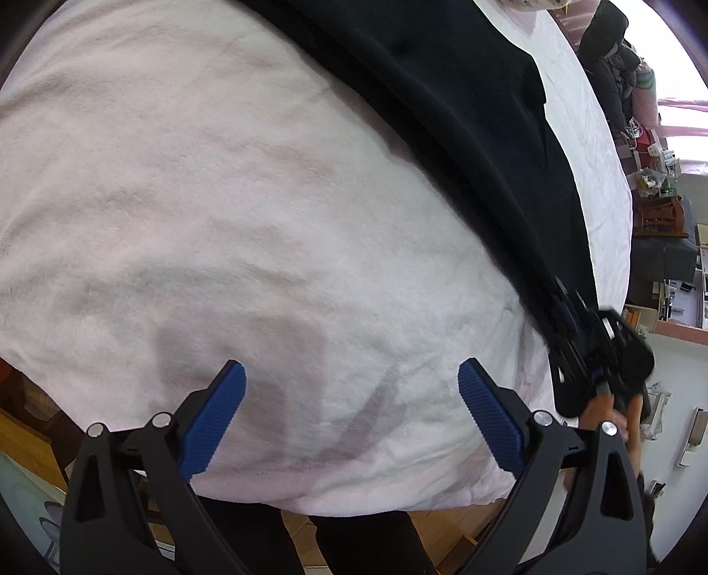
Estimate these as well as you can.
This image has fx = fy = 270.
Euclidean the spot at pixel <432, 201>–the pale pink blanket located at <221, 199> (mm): 146
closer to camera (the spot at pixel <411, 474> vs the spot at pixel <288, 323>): spot at pixel <288, 323>
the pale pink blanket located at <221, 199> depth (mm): 130
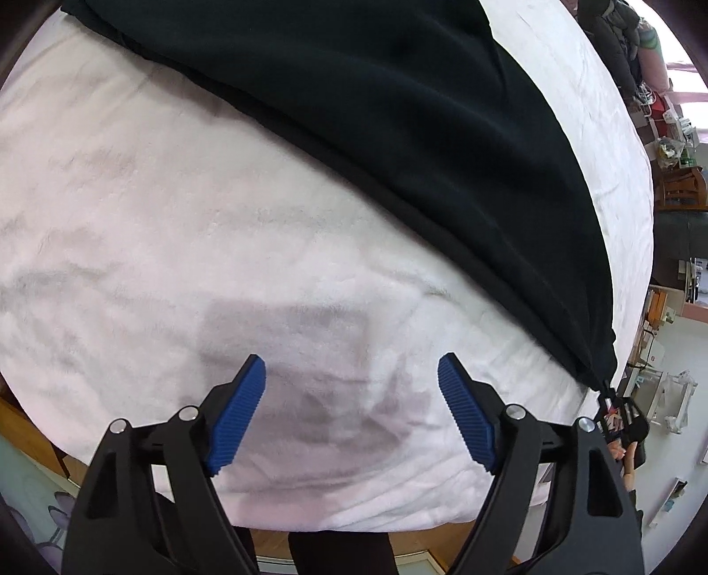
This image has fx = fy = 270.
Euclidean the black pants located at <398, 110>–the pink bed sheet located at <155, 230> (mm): 156
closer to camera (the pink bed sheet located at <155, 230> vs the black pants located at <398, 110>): pink bed sheet
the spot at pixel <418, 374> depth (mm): 186
